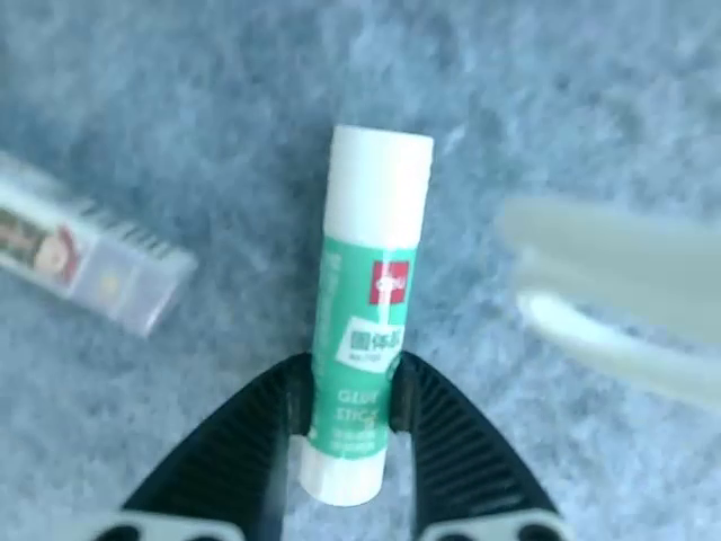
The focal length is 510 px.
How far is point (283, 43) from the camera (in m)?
0.102
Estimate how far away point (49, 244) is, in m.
0.099
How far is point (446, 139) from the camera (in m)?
0.108
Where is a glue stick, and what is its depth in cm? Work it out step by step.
Location: (376, 304)
Edge pixels: (316, 312), (404, 324)
Size in the image = sqrt((404 - 316)**2 + (324 - 312)**2) = 89 px
Physical size ~ 1.9 cm
Depth = focal length * physical size / size in the image = 510 * 1.9 / 89 = 10.9 cm
